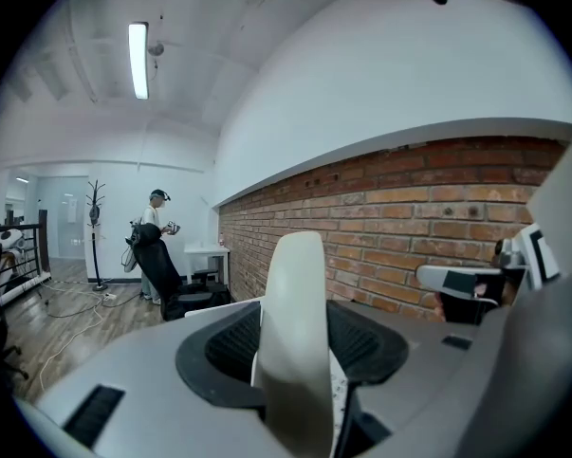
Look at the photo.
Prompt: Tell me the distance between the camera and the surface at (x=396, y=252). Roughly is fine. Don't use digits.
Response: Forty-three centimetres.

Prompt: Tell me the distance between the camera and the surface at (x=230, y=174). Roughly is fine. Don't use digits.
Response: One hundred sixty-three centimetres.

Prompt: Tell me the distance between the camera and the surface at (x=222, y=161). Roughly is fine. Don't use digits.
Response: Two hundred nine centimetres.

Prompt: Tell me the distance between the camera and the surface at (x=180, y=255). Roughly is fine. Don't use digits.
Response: Two hundred thirty-six centimetres.

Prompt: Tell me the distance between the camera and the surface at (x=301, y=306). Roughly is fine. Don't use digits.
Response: Nine centimetres.

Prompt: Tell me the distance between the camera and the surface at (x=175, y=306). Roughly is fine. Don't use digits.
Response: Eighty centimetres.

